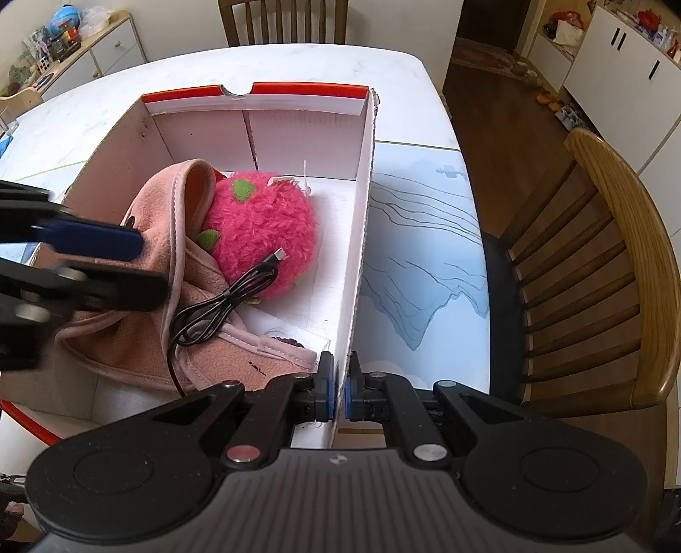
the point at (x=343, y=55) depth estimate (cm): 40.2
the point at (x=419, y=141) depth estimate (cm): 32.0
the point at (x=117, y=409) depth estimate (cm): 18.7
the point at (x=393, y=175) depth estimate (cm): 29.8
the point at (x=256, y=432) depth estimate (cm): 6.2
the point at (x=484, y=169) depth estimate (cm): 131.1
